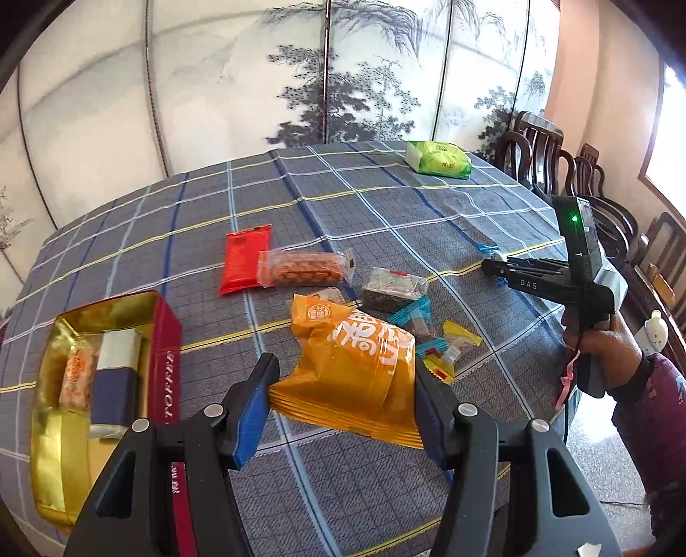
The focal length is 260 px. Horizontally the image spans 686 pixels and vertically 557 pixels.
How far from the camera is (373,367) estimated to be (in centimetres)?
9.6

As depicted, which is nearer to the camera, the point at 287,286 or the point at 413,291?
the point at 413,291

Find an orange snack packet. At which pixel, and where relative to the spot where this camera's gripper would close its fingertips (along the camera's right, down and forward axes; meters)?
(352,343), offset (0.004, -0.015, -0.032)

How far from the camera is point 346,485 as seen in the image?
15.4 cm

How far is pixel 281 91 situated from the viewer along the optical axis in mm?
571

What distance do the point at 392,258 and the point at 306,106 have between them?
614 mm

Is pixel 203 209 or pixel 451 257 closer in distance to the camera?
pixel 451 257

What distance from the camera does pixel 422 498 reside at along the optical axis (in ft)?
0.476

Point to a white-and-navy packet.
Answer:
(118,373)

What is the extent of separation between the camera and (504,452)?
5.7 cm

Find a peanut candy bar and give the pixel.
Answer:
(77, 377)

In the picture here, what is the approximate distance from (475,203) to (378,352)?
1.523 ft

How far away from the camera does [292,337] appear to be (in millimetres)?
238

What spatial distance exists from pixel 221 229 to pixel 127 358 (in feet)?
0.747

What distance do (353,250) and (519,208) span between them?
1.380ft

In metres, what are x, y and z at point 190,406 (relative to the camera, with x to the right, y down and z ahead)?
(-0.129, 0.098, 0.183)

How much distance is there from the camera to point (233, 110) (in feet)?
1.838

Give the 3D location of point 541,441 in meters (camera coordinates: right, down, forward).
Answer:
(0.059, 0.044, 0.051)

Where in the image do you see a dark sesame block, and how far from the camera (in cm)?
(392, 294), 24.3 cm

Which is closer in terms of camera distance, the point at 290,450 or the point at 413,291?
the point at 290,450

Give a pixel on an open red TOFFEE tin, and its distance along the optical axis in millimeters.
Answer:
(165, 343), 188 millimeters

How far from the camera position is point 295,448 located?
172 mm

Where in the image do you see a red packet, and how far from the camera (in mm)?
(245,262), 284 mm
